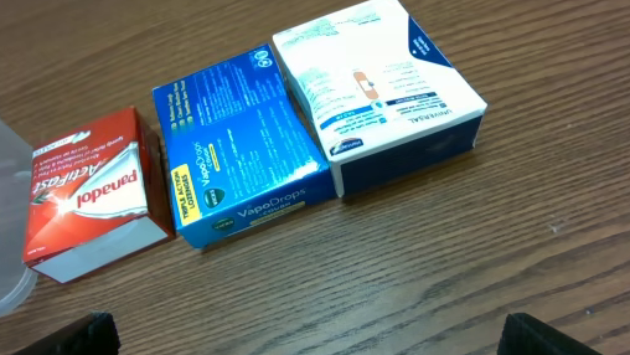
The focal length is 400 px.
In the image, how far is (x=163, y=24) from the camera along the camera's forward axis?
0.351 metres

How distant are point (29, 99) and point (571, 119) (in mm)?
393

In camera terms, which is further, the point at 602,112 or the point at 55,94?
the point at 55,94

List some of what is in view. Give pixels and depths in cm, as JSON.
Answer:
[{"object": "red Panadol box", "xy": [89, 196], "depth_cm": 21.7}, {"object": "white box", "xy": [381, 91], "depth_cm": 20.7}]

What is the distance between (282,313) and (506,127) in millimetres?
159

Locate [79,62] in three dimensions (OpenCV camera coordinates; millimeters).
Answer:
(-203, -99, 342)

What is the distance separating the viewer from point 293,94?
0.248 metres

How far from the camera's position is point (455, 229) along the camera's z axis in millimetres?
202

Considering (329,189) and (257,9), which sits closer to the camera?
(329,189)

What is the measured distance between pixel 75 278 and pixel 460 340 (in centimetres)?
20.8

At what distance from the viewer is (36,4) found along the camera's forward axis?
1.370ft

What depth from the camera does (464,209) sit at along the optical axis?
20.7 centimetres

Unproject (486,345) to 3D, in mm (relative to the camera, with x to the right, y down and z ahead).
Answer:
(73, 72, 171)

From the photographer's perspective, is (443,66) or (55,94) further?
(55,94)

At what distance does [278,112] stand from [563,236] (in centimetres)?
15.5

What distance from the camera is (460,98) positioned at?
19.6 centimetres

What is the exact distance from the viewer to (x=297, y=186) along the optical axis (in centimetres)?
20.3

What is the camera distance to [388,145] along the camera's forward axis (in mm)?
191
